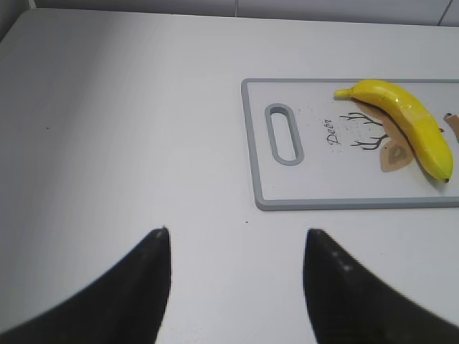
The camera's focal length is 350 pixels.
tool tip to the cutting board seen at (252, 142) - 0.34 m.
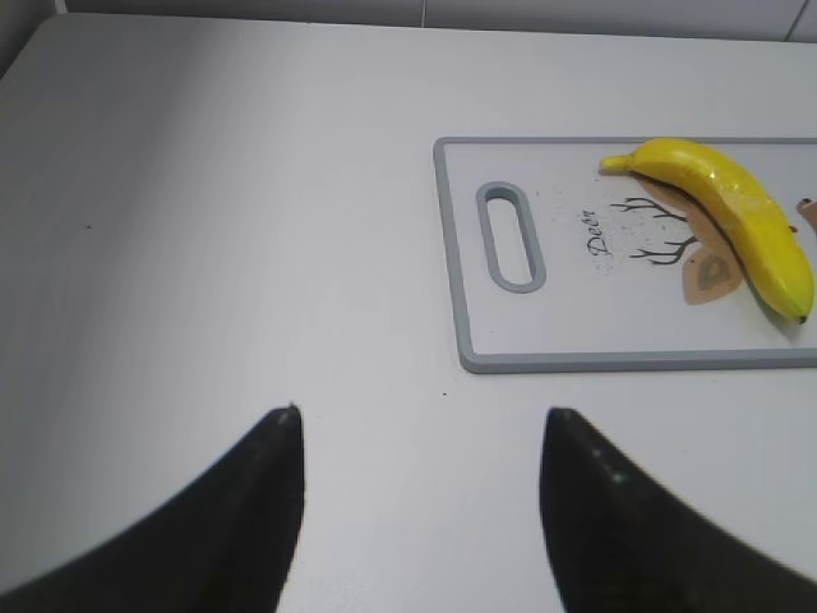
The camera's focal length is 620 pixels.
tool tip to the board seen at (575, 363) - 0.29 m.
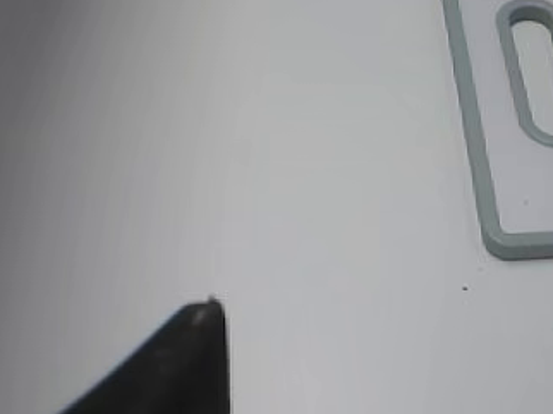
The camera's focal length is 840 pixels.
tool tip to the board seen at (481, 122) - 0.32 m.
